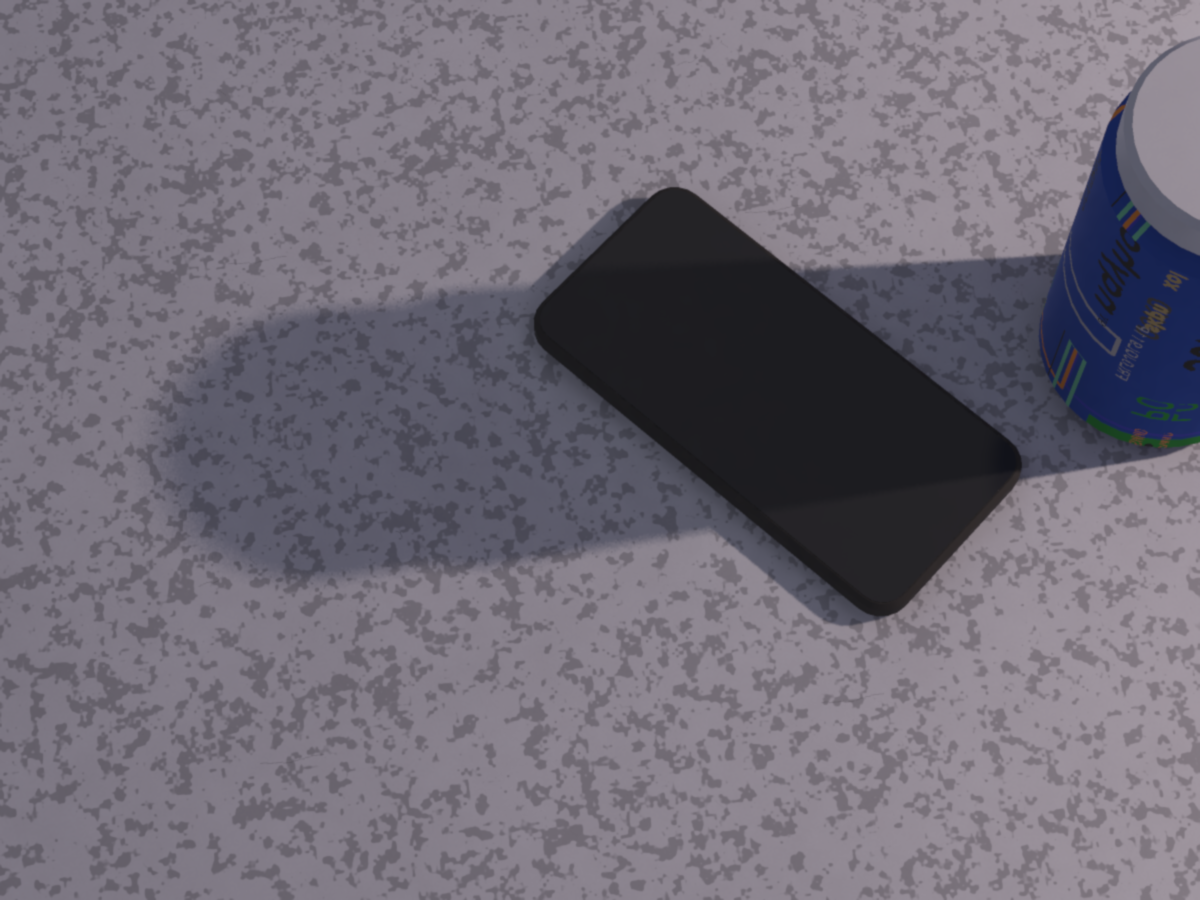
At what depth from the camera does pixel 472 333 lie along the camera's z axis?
808mm

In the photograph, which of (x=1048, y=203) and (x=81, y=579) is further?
(x=1048, y=203)

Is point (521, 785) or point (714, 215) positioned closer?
point (521, 785)

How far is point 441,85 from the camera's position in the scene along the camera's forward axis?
844mm

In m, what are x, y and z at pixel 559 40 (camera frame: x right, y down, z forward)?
(-0.013, -0.135, 0.851)

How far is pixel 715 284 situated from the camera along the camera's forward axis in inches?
31.71

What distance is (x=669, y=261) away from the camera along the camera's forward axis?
80.9 cm

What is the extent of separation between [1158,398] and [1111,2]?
0.168 m

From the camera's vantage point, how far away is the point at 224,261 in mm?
817

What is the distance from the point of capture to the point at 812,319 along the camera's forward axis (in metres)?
0.801

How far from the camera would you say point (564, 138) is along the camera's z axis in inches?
32.91

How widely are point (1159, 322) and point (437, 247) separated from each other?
9.15 inches

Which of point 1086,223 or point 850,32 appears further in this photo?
point 850,32

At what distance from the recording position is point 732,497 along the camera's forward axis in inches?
30.64

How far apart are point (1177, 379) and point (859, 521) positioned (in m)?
0.102

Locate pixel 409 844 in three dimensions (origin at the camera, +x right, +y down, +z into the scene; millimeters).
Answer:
(-55, 113, 742)

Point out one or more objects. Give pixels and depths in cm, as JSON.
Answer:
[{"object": "phone", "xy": [778, 400], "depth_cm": 78.9}]

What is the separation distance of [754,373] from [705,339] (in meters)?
0.019
